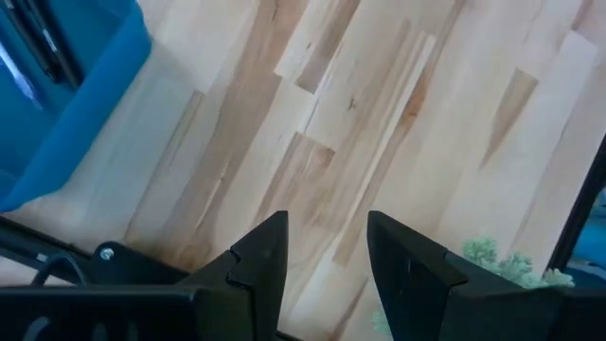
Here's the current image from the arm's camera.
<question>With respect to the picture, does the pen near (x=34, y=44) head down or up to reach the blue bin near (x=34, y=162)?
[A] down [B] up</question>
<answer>A</answer>
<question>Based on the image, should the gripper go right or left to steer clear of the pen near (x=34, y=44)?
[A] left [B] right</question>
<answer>B</answer>
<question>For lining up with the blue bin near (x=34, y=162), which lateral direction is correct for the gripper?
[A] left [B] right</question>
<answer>A</answer>
